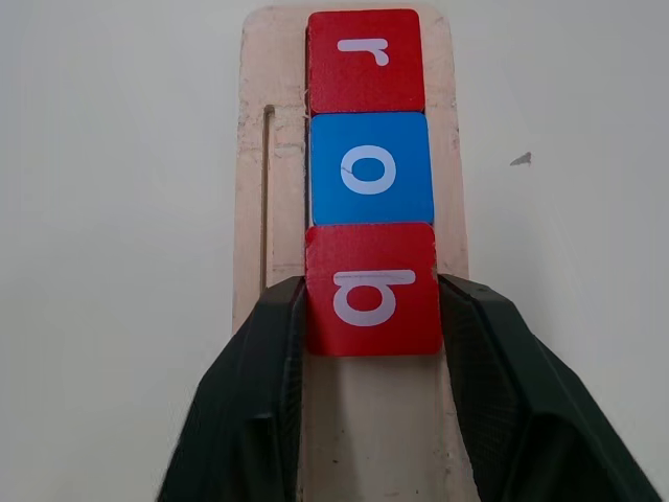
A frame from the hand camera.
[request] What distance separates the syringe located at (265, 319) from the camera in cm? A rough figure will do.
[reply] Not found.
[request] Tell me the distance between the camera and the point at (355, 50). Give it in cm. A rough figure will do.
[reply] 11 cm.
